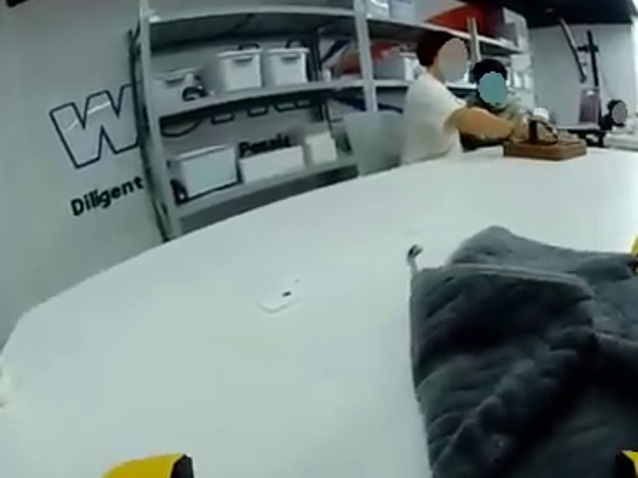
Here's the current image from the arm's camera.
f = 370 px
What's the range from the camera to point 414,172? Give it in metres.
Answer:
1.128 metres
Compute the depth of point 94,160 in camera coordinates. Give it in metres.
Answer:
2.104 metres
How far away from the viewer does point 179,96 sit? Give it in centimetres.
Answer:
191.6 centimetres
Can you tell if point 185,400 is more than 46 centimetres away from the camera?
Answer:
No
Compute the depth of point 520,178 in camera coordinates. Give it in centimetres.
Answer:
85.0 centimetres
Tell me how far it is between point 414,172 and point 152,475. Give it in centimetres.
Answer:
113.4 centimetres
